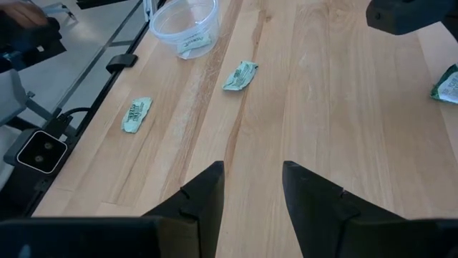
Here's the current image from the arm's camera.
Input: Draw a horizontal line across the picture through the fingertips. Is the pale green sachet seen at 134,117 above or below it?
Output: Above.
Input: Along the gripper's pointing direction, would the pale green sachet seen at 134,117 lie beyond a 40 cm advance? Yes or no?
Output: No.
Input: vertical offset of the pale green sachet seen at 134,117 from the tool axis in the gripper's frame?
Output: Down 3.7 cm.
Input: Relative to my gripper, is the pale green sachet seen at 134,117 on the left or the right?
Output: left
